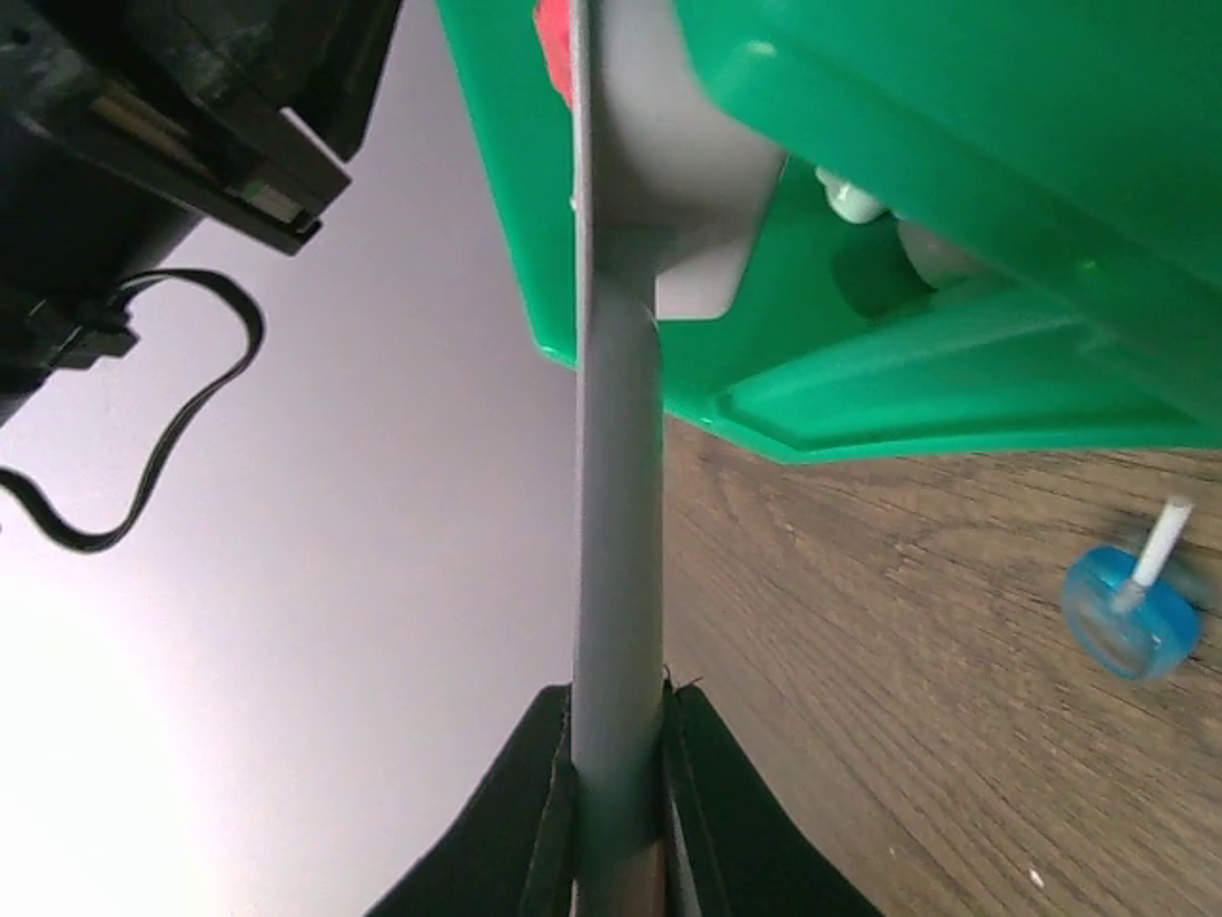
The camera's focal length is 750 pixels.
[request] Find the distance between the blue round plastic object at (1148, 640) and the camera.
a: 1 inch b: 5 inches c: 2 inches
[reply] b
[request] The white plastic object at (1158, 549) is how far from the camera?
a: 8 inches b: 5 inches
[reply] b
